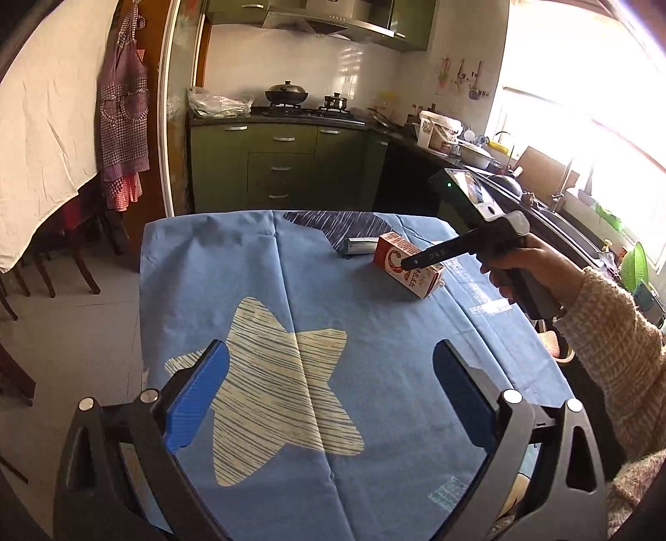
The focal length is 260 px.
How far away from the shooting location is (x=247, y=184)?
5.495 feet

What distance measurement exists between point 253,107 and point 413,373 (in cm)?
215.1

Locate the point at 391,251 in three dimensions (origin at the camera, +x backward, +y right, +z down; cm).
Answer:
(-39.5, 9.5, -3.3)

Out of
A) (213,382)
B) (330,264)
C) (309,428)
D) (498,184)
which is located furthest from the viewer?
(498,184)

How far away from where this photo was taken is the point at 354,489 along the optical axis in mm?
166

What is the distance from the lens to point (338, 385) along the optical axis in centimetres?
25.1

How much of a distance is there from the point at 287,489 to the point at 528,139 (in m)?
1.892

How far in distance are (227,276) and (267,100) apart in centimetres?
202.3

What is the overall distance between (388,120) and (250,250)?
6.727ft

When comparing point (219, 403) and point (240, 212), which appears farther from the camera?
point (240, 212)

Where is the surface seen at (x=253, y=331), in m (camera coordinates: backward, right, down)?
(-0.288, -0.091, 0.068)

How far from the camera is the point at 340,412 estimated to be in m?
0.227

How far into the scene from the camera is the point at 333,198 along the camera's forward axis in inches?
78.11

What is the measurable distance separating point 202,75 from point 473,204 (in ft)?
7.198

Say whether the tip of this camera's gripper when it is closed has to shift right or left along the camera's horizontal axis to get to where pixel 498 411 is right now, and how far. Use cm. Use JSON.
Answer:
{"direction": "right", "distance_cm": 5.6}

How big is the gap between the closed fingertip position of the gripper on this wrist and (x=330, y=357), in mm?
159

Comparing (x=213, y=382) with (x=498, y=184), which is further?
(x=498, y=184)

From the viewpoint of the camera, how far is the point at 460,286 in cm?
41.8

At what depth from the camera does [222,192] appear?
1645 mm

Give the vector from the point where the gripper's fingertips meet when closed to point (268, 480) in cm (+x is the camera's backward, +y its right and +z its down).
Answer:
(-3.2, -5.3, 14.4)

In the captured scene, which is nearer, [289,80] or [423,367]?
[423,367]

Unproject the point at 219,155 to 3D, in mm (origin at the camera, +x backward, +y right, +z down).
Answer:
(-1467, -743, -786)

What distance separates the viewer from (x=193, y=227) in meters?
0.406

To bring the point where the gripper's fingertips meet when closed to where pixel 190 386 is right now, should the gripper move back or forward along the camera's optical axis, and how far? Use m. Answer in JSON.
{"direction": "back", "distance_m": 0.054}

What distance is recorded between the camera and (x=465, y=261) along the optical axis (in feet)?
1.594

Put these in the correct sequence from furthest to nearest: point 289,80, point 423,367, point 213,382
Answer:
point 289,80
point 423,367
point 213,382

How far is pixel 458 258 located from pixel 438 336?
9.22 inches
